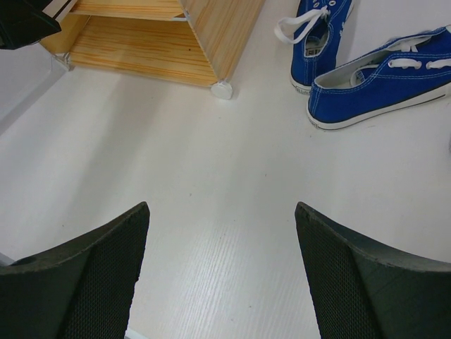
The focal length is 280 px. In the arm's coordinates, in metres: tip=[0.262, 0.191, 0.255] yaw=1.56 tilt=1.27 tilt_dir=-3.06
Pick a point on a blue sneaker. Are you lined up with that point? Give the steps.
Blue sneaker: at (406, 73)
Spot straight below the gripper: (274, 253)
Gap right in the image ≈ 0.190 m
Gap up in the image ≈ 0.208 m
Image right, in the arm's axes = (cos(yaw), sin(yaw)) = (cos(1.56), sin(1.56)) = (0.011, 1.000)
Image up, in the arm's axes = (-sin(yaw), cos(yaw)) = (-1.000, 0.011)
Move = gap right × image right + gap up × image up = 0.190 × (0.011, 1.000) + 0.208 × (-1.000, 0.011) = (-0.206, 0.192) m
Target = tip + move = (0.262, 0.191) + (-0.206, 0.192) = (0.056, 0.383) m
Distance to move = √((-0.206)² + 0.192²) = 0.282 m
Lined up (within 0.02 m)? 0.282 ≥ 0.02, so no
